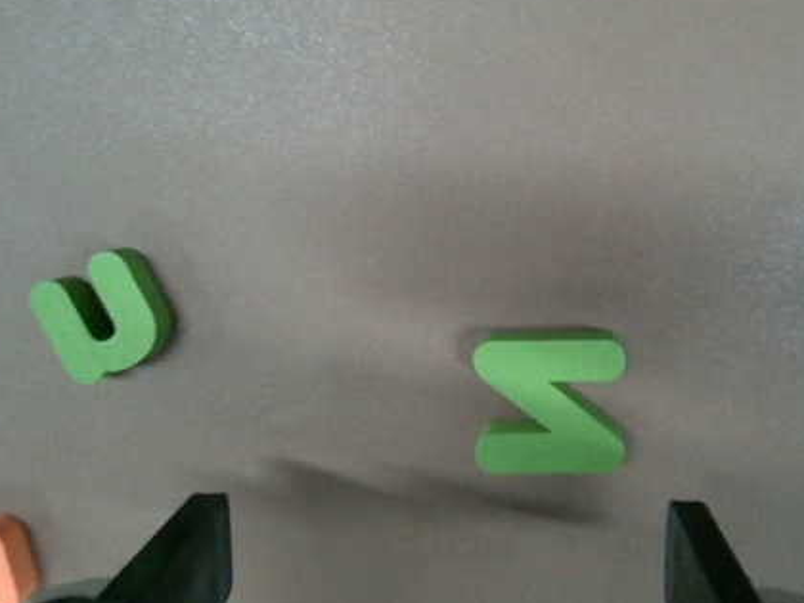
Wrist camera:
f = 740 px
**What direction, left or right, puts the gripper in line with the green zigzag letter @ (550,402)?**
right

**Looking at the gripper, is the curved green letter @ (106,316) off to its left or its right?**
left

